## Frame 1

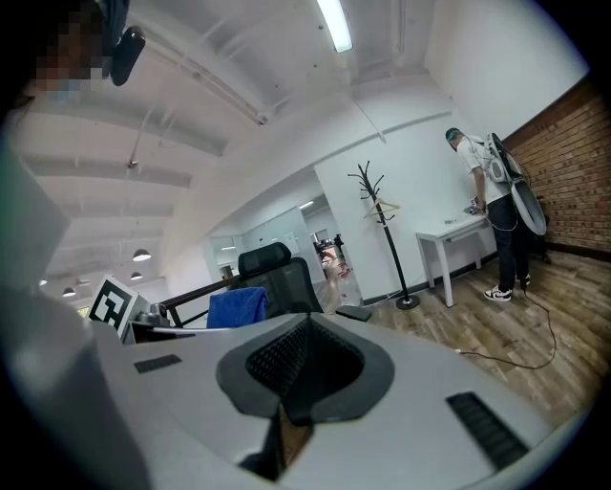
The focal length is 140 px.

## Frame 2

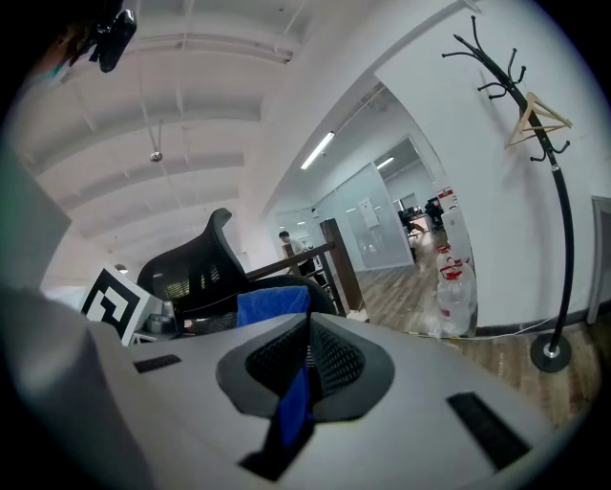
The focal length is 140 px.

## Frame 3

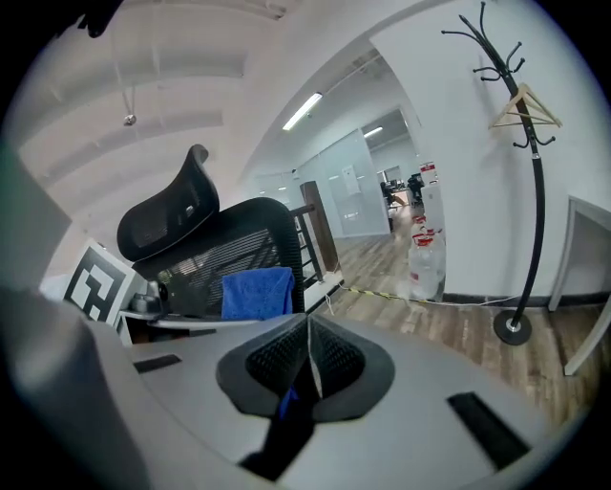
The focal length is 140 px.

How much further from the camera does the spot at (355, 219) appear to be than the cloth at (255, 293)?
3.28m
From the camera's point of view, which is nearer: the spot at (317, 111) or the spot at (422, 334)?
the spot at (422, 334)
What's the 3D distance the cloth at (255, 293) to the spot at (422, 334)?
1.16m
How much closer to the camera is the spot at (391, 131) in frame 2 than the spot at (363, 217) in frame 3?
1.12m
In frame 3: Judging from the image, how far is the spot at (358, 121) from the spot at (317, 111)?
0.89m
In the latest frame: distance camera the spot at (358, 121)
2.38m
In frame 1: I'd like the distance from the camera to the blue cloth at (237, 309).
0.17m
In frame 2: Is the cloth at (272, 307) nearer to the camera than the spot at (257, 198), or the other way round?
the cloth at (272, 307)
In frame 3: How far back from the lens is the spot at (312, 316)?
0.10m
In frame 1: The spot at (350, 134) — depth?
1.66m
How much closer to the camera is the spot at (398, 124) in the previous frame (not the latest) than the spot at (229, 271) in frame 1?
0.97m
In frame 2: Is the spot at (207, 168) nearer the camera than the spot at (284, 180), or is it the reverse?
the spot at (284, 180)
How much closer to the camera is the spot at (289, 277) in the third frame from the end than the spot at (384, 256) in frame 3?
1.07m
